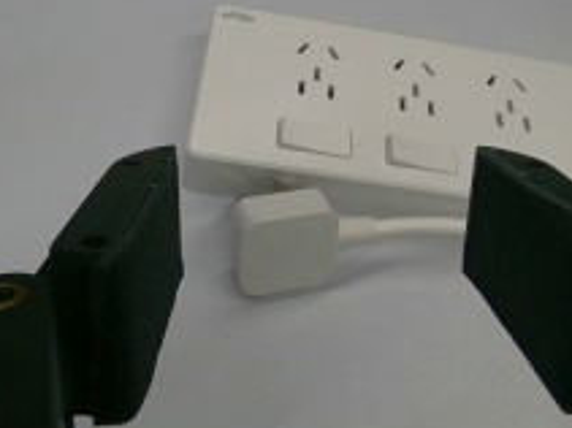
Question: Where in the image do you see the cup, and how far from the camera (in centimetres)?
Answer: This photo doesn't show any cup.

